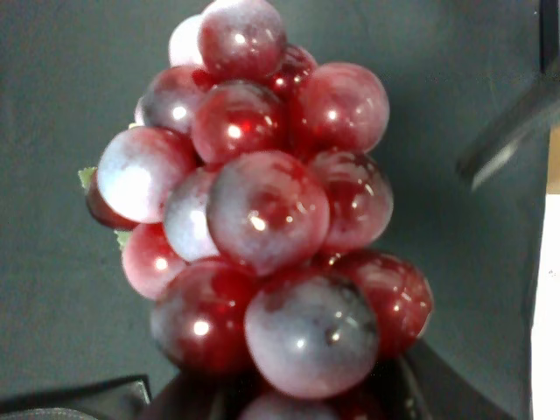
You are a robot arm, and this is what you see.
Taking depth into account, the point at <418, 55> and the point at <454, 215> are twelve centimetres apart.
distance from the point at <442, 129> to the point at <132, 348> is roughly twenty-seven centimetres
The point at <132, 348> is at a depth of thirty-six centimetres.
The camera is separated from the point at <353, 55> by forty-one centimetres.
